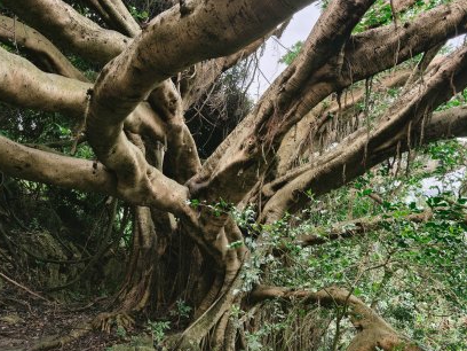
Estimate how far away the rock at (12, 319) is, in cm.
462.1
